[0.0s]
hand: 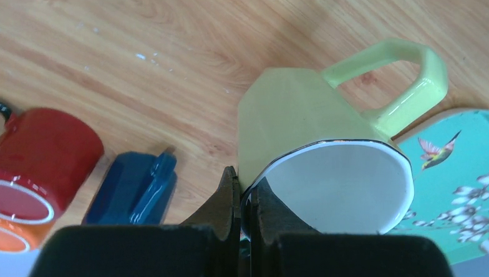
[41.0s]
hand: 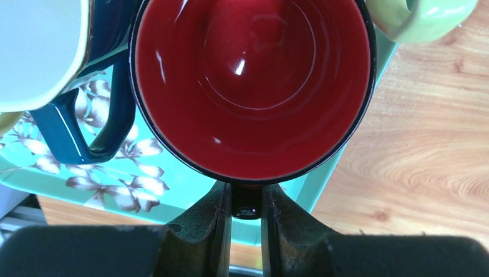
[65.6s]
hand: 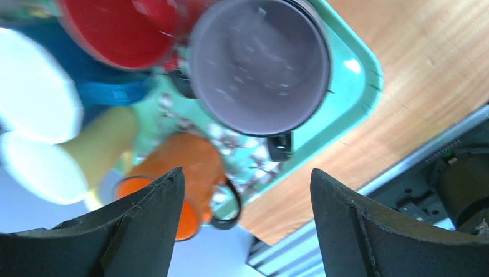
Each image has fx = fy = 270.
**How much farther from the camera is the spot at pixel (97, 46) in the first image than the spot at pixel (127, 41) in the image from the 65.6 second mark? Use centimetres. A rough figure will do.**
3

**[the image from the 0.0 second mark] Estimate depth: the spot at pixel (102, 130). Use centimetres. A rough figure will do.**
30

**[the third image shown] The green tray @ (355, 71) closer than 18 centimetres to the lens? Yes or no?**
no

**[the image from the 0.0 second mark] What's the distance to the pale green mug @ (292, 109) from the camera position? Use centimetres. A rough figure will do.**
13

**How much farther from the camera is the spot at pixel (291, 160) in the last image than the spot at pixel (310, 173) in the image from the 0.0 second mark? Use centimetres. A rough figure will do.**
13

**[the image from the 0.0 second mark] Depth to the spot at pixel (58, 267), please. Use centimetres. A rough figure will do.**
3

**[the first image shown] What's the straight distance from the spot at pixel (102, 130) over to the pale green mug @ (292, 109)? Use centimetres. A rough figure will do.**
24

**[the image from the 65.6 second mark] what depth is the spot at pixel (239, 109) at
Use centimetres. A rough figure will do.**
18

